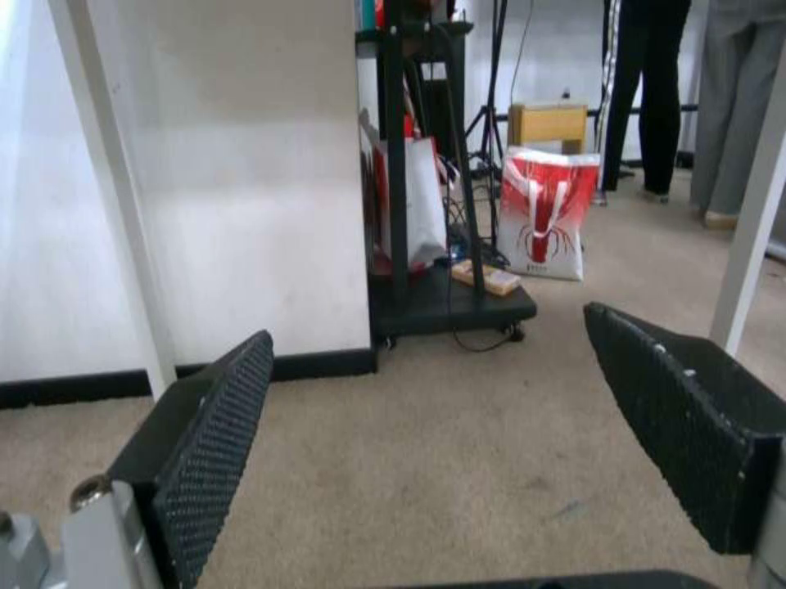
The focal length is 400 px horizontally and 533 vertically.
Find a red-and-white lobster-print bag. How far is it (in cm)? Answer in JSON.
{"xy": [547, 186], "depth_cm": 128.9}
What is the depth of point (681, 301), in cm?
120.7
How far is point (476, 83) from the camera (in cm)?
272.8
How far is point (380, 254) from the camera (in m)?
1.178
